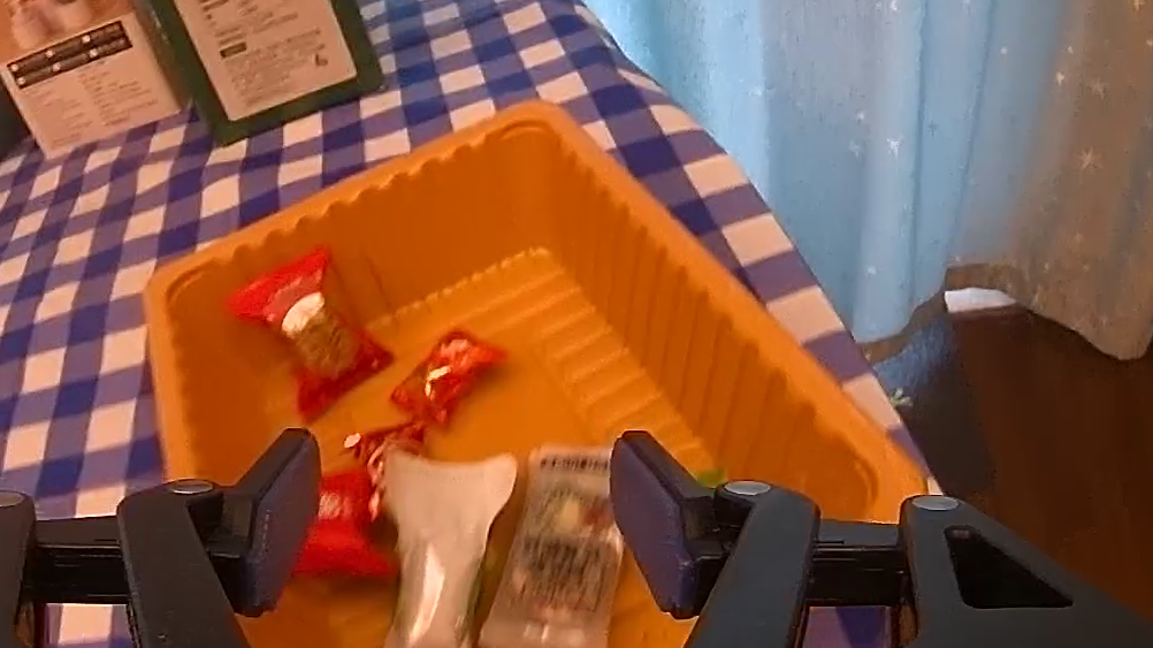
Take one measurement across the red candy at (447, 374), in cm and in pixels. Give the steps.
Actual size ~ 4.3 cm
Edges: (412, 414), (479, 340)
Apparent size = sqrt((479 - 412)**2 + (414 - 340)**2) = 100 px
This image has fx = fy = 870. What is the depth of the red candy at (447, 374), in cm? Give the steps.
Depth = focal length * actual size / apparent size = 870 * 4.3 / 100 = 37.4 cm
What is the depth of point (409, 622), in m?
0.27
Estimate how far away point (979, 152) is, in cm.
97.5
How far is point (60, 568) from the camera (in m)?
0.08
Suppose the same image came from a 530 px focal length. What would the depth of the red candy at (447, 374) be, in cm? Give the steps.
Depth = focal length * actual size / apparent size = 530 * 4.3 / 100 = 22.8 cm
